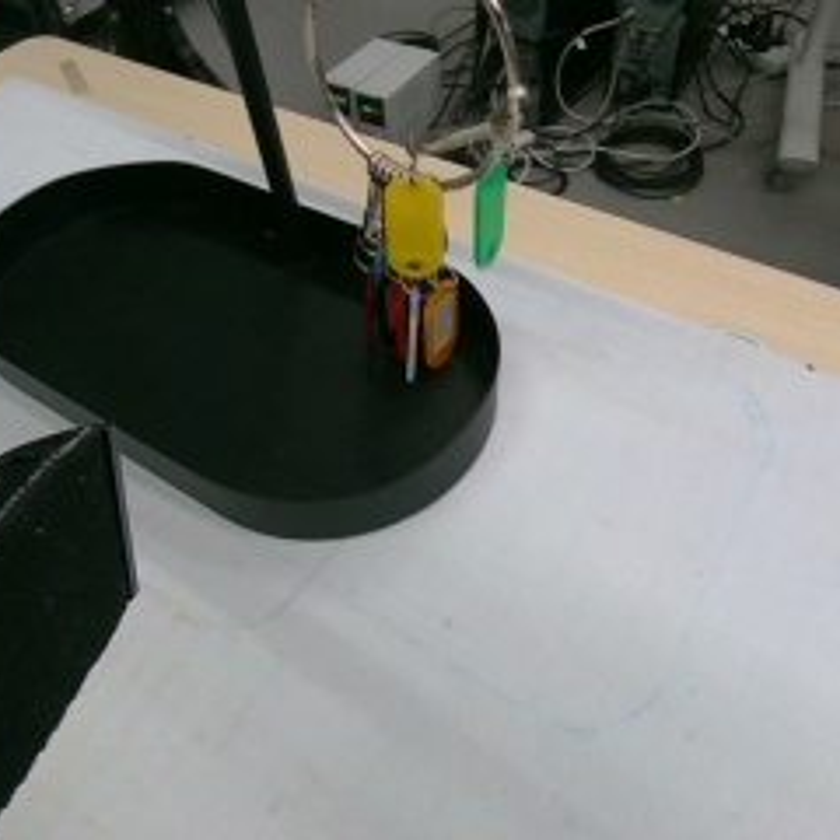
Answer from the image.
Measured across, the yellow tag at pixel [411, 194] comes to 0.022 m.
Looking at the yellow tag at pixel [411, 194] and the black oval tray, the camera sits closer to the yellow tag.
